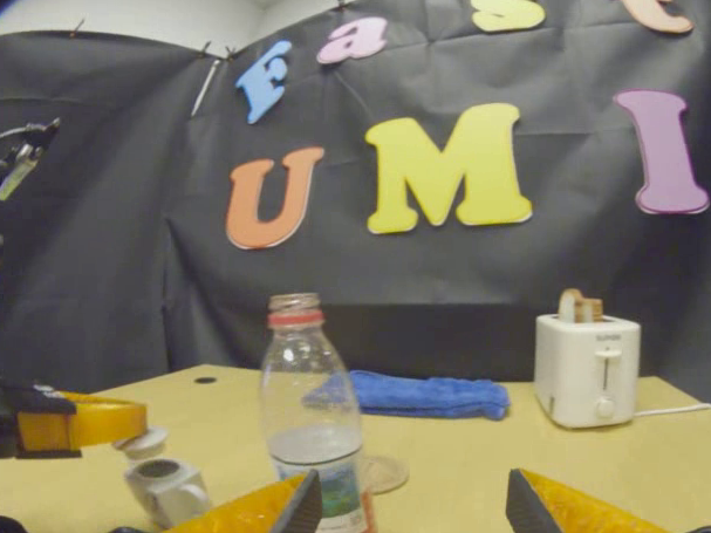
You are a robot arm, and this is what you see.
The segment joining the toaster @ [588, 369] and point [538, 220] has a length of 36.0 cm.
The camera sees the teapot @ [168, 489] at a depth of 20.1 cm.
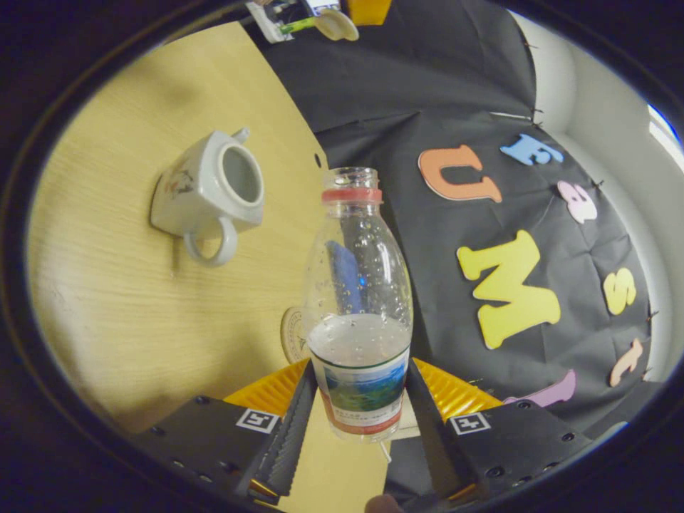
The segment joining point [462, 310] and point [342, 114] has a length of 105.0 cm.
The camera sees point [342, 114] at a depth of 88.4 cm.
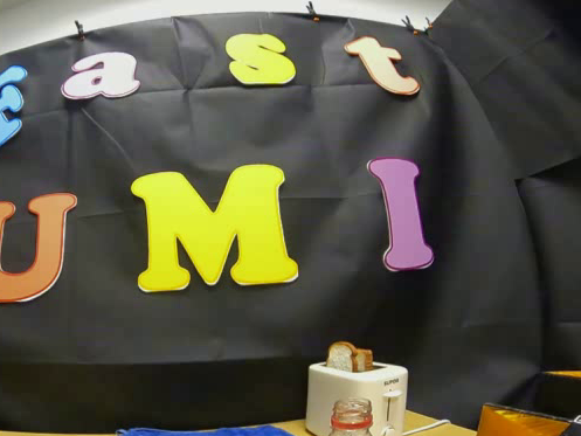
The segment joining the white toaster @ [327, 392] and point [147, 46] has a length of 115.3 cm.
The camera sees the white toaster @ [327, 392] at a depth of 60.0 cm.
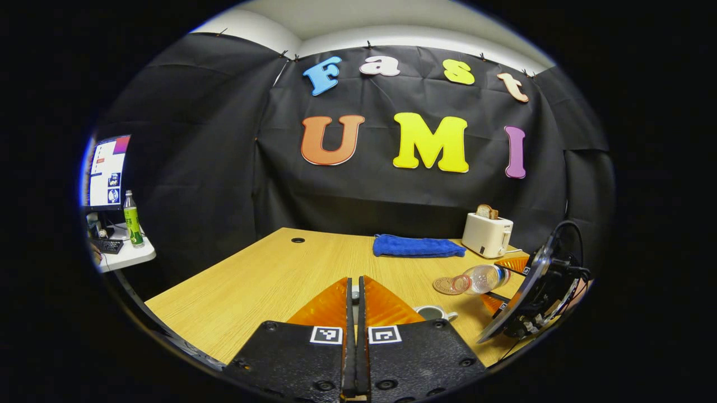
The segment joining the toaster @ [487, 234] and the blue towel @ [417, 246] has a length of 26.5 cm.
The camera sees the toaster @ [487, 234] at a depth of 50.2 cm.
